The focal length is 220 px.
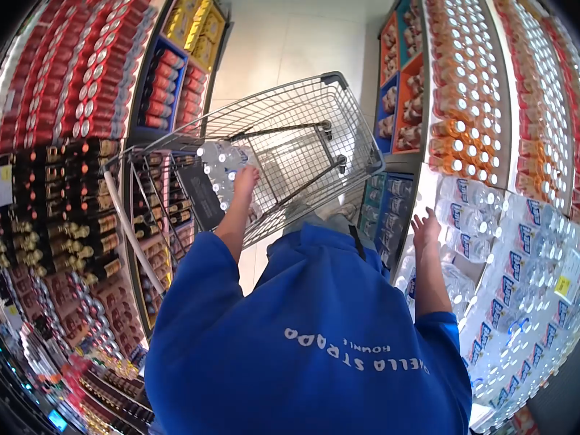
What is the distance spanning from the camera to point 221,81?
133.0 centimetres

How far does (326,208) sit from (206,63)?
51.66 inches

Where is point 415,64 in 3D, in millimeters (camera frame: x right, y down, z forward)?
(588, -728, 741)

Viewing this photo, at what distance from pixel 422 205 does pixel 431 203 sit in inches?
1.65

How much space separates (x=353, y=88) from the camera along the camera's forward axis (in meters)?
1.304

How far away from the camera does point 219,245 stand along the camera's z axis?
38.7 centimetres

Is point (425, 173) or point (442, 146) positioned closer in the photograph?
point (442, 146)

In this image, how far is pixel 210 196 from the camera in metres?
0.838

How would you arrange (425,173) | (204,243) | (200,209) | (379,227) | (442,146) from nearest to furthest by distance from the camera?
(204,243), (442,146), (425,173), (200,209), (379,227)

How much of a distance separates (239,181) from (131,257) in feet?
2.274

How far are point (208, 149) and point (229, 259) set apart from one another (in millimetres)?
605

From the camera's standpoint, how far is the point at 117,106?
1.924 feet

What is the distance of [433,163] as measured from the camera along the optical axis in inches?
23.98

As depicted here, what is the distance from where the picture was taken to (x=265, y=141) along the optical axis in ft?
3.156

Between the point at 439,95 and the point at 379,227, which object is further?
the point at 379,227

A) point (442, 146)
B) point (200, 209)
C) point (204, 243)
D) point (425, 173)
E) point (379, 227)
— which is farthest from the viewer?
point (379, 227)

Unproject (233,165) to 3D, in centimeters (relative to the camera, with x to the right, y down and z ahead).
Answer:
(-22.1, -20.6, 84.8)

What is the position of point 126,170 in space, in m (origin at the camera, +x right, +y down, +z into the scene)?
(-0.678, -0.203, 0.734)

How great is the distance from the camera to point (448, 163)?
22.32 inches

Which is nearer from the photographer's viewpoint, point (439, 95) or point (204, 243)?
point (204, 243)

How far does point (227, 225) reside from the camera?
48.6 centimetres

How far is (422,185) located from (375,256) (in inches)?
11.78

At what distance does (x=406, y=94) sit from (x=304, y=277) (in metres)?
1.051
